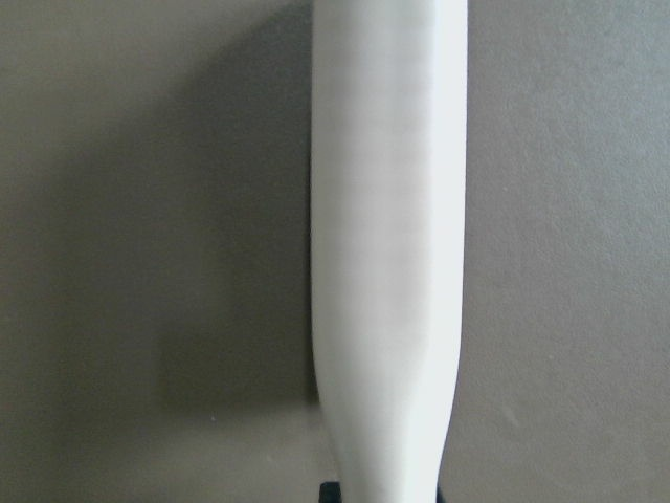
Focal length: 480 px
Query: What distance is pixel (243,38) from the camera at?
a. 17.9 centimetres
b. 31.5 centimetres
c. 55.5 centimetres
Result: a
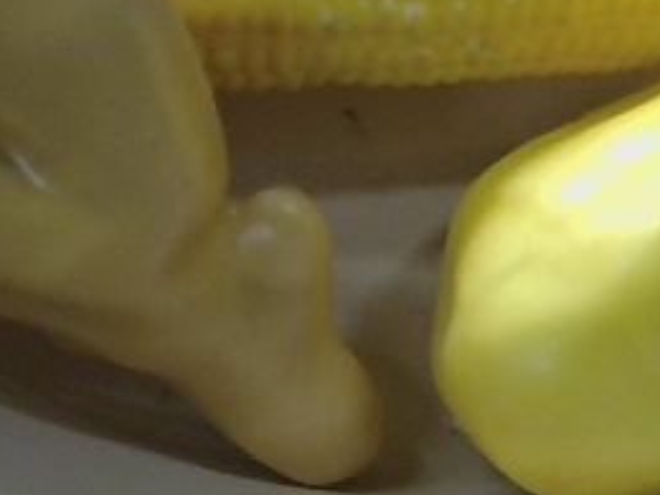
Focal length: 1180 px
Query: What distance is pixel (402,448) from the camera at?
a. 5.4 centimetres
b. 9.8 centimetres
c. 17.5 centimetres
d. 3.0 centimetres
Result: c
